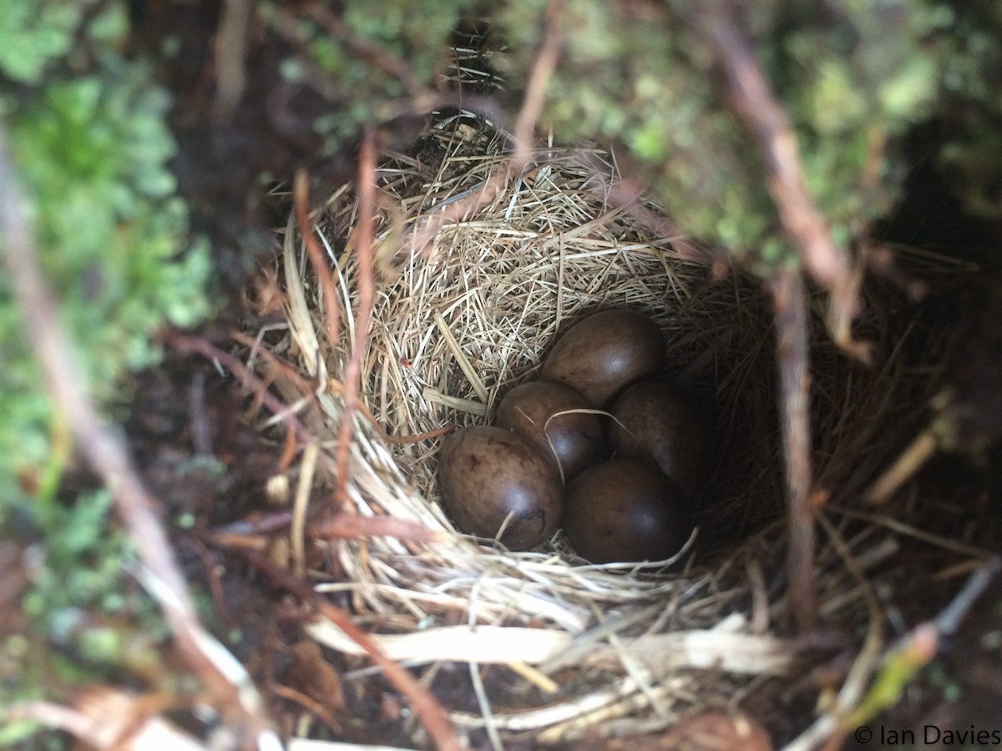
Q1. Find the depth of the twig at (361, 315).
A1. about 12.3 centimeters

Q2. In three-dimensional space, how far apart are the brown egg at (625, 512) and the twig at (361, 315)?
A2. about 6.0 centimeters

Q3. Estimate depth: the surface at (386, 74).
A3. about 11.1 centimeters

